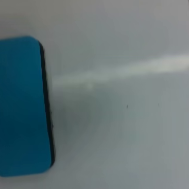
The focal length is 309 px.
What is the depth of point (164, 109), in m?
0.25
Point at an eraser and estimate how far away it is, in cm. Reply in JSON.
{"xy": [19, 106], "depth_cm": 25.8}
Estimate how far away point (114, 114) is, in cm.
25.3
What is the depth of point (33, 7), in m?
0.27
